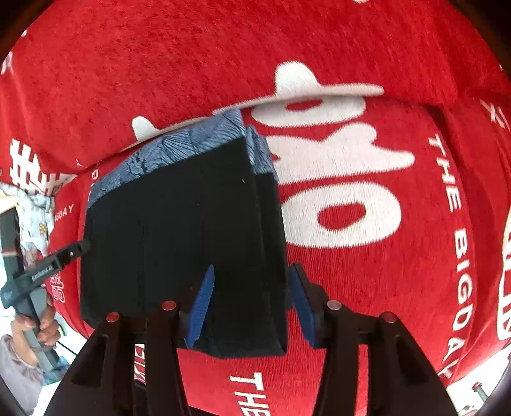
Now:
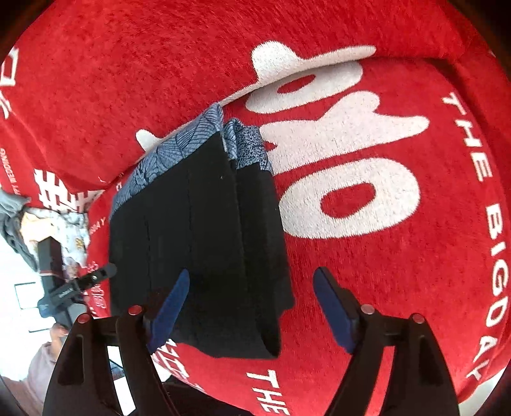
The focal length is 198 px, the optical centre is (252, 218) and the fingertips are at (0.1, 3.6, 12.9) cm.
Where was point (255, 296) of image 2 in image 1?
[269, 295]
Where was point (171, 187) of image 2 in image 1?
[178, 181]
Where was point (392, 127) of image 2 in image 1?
[385, 159]
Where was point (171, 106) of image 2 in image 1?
[180, 99]
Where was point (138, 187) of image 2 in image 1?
[132, 176]
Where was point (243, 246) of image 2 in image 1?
[263, 248]
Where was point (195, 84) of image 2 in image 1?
[212, 83]
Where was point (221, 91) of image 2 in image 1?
[236, 95]
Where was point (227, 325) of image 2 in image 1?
[243, 323]
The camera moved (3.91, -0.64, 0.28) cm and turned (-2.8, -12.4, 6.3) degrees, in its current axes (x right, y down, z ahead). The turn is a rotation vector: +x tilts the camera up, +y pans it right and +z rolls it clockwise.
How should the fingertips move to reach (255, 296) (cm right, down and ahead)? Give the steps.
Match in image 1: (269, 295)
Lens distortion: small
With the camera's turn undone = (269, 295) rotated by (2.8, 12.4, -6.3) degrees = (321, 283)
Parallax in x = 321 - 255 = 66 px
Pixels from centre = 321 - 252 = 69 px
Depth = (focal length · move right - pixels from centre · move ahead) / parallax = (198 · 3.91 - 69 · 0.28) / 66 = (774.18 - 19.32) / 66 = 754.86 / 66 = 11.4 cm
Right of the camera ≈ 0.2 cm
Down from the camera ≈ 4.8 cm
From the fingertips = (right, down, depth) - fingertips = (0.2, 4.8, 11.4) - (0.1, 3.6, 12.9) = (0.1, 1.2, -1.5) cm
Would closing now pinch that exact spot? yes
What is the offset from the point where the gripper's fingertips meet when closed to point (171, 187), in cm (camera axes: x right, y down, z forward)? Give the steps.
Match in image 1: (178, 181)
Lens distortion: small
With the camera's turn undone = (178, 181) rotated by (2.8, 12.4, -6.3) degrees = (219, 179)
Parallax in x = 219 - 171 = 48 px
Pixels from centre = 219 - 252 = -33 px
Depth = (focal length · move right - pixels from centre · move ahead) / parallax = (198 · 3.91 - (-33) · 0.28) / 48 = (774.18 - (-9.24)) / 48 = 783.42 / 48 = 16.3 cm
Right of the camera ≈ -7.0 cm
Down from the camera ≈ -2.7 cm
From the fingertips = (right, down, depth) - fingertips = (-7.0, -2.7, 16.3) - (0.1, 3.6, 12.9) = (-7.1, -6.3, 3.4) cm
Would closing now pinch that exact spot? no
